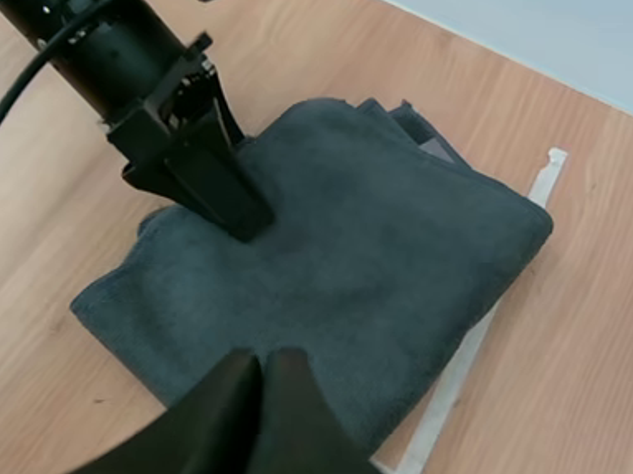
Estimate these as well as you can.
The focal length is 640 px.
Give the depth of point (453, 151) relative to the camera. Tell me briefly. Answer: That's 42.1cm.
What distance separates point (104, 260) from the camera? Tell me briefly. Answer: About 38.4cm.
distance from camera to point (311, 451)? Tell me briefly. Answer: Roughly 7.9cm.
